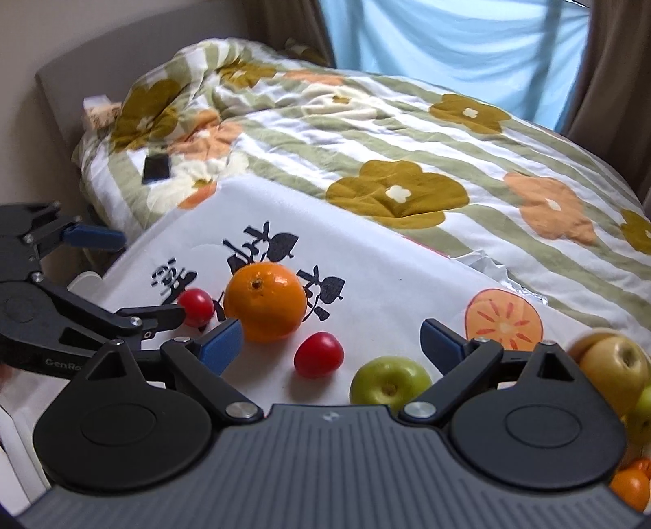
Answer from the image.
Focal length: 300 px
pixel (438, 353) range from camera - 11.3 cm
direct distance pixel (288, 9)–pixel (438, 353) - 174.4 cm
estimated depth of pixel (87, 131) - 73.7 cm
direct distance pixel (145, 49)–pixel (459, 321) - 134.3 cm
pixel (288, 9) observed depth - 121.4 cm
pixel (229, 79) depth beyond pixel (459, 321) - 72.3 cm
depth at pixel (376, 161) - 71.2 cm
